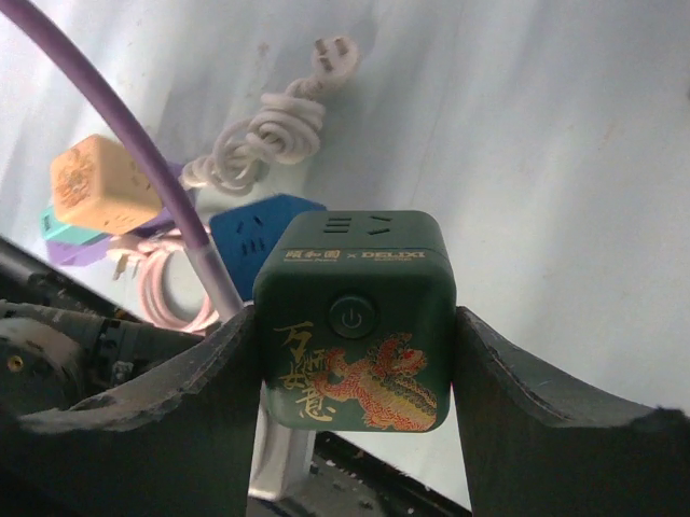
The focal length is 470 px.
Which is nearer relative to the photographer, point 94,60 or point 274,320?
point 274,320

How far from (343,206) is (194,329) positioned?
6.67 inches

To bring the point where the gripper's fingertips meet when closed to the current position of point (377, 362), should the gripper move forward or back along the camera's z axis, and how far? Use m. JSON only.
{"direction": "back", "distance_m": 0.019}

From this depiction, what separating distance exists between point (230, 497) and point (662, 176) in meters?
0.299

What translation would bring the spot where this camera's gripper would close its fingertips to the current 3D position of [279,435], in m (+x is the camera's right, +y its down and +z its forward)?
(-0.027, 0.045, 0.015)

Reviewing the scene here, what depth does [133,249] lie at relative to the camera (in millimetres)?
412

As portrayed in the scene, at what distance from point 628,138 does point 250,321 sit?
0.274 metres

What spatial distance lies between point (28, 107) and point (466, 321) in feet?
1.936

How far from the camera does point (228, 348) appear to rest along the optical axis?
106 millimetres

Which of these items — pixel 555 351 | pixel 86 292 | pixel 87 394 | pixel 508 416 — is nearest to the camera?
pixel 508 416

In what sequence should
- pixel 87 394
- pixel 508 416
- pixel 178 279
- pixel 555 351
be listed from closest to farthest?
1. pixel 508 416
2. pixel 87 394
3. pixel 555 351
4. pixel 178 279

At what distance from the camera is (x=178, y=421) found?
0.074 meters

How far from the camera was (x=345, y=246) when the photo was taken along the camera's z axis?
0.138 metres

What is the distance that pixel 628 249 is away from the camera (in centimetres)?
28.2

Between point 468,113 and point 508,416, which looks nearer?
point 508,416

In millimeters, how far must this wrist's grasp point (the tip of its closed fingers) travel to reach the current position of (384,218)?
36

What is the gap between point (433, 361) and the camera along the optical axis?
129 millimetres

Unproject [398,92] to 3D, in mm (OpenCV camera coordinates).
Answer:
(41, -126, 349)

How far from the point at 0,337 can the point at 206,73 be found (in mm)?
331

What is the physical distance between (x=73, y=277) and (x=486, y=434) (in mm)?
498

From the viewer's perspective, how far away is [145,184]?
0.377 metres

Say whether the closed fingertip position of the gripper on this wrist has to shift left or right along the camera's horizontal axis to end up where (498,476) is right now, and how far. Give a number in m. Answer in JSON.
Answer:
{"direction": "right", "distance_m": 0.024}

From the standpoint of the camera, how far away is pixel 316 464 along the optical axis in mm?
358

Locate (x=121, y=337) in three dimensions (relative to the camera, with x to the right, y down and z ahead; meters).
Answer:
(-0.113, 0.040, 0.238)

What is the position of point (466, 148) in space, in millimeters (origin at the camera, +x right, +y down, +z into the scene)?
(86, -78, 326)

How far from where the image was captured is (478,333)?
4.37 inches
